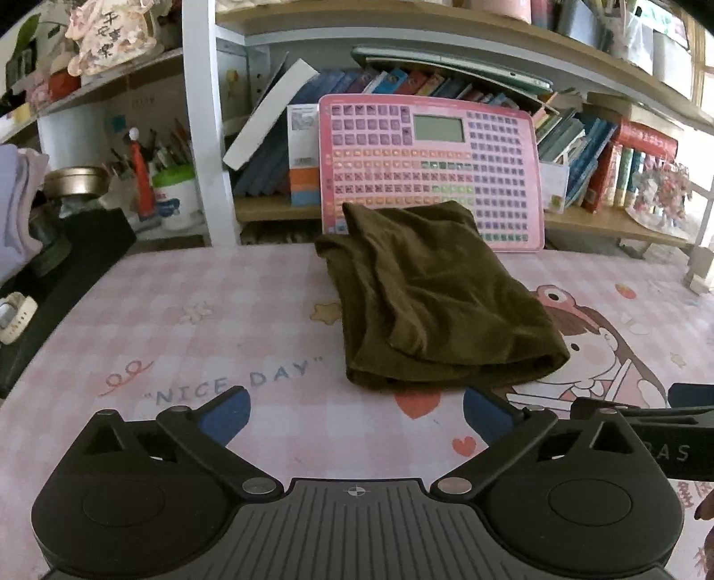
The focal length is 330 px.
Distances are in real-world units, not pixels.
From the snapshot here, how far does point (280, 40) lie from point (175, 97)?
32.9 centimetres

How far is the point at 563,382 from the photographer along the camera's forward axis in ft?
0.779

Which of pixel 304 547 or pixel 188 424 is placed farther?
pixel 188 424

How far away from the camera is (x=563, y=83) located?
45.0 centimetres

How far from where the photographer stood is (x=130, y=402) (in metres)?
0.219

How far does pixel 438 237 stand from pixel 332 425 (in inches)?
8.34

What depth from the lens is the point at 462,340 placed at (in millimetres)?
225

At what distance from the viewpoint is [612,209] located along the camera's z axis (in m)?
0.513

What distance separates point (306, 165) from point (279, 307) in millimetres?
201

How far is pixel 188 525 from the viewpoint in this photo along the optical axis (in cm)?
4.4

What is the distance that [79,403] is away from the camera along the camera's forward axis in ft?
0.686

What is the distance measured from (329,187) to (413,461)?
1.039 feet

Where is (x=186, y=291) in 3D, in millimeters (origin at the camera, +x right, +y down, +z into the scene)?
(-198, -19, 350)

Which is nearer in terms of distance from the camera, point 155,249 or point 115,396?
point 115,396

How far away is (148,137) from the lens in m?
0.534

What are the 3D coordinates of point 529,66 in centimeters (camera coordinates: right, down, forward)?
(31.2, -43.9, 42.8)

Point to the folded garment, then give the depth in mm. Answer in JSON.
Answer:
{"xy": [439, 304], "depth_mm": 248}

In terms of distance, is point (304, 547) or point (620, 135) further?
point (620, 135)
